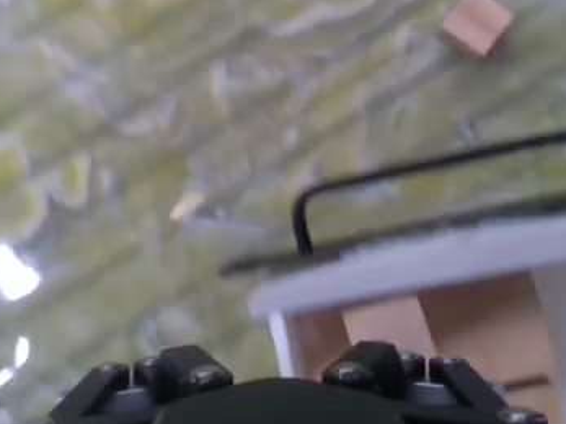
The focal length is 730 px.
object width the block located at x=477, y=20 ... 0.030 metres
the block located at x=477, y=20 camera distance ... 0.432 metres
